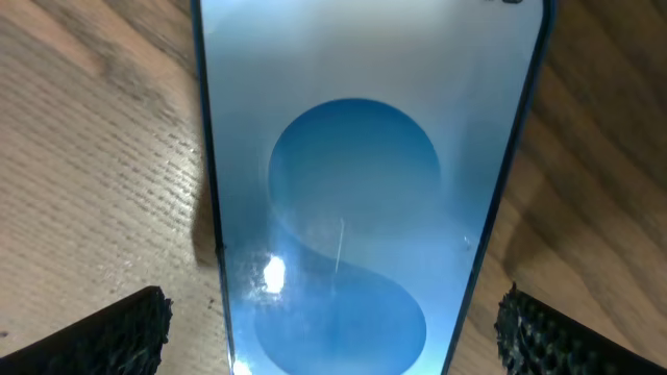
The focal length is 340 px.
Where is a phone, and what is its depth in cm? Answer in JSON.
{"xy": [367, 92], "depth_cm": 8.0}
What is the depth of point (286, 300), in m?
0.105
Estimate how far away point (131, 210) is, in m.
0.102
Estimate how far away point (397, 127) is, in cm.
8.3
